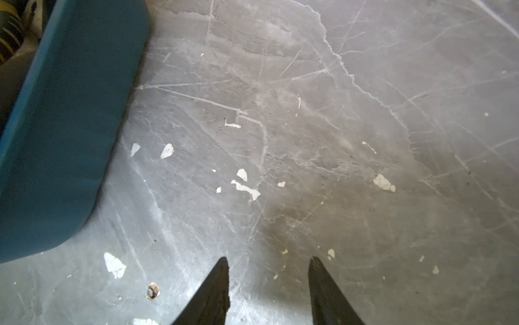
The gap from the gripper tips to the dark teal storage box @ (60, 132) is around 140 millimetres.
